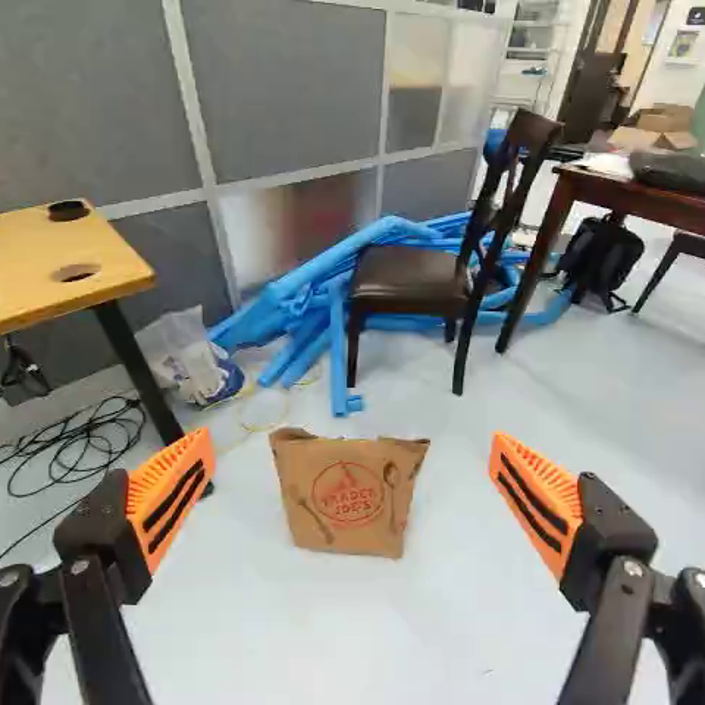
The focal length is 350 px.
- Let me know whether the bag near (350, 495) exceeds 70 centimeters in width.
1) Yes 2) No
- 2)
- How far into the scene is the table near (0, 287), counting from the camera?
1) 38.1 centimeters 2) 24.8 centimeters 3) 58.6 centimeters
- 3)
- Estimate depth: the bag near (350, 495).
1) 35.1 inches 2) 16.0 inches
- 1)
